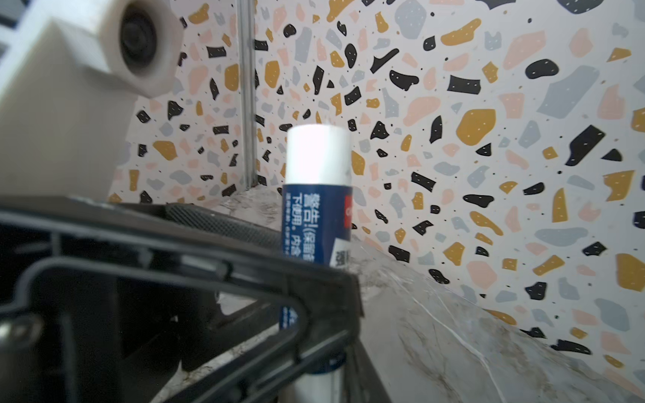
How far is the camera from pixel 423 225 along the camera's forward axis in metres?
0.600

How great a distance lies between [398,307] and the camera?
52.9 centimetres

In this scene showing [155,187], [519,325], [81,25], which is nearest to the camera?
[81,25]

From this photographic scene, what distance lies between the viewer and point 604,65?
0.369m

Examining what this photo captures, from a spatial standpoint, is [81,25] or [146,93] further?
[146,93]

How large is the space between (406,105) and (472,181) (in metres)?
0.192

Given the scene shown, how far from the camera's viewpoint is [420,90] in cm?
50.7

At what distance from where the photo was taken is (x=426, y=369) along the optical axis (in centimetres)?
43.7

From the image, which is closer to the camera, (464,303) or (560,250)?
(560,250)

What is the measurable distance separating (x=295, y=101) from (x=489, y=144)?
0.454 metres

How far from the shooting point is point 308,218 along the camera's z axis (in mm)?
79

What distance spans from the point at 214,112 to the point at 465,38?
0.597m

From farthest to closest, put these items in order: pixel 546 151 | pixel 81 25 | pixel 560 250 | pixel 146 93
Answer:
pixel 560 250 → pixel 546 151 → pixel 146 93 → pixel 81 25

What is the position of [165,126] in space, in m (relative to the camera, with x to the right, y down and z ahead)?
(-0.381, -0.170, 0.602)

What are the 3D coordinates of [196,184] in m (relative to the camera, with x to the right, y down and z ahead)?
(-0.366, -0.046, 0.724)

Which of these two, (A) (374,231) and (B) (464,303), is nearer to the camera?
(B) (464,303)

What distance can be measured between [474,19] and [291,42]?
0.388 metres

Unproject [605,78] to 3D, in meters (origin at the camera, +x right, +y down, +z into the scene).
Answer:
(0.394, -0.161, 0.371)

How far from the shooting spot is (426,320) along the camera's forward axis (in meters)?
0.514

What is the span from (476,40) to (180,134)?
2.156 ft

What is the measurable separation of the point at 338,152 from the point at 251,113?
2.485ft

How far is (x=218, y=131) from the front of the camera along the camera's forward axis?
720 mm

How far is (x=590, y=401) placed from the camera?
1.426ft
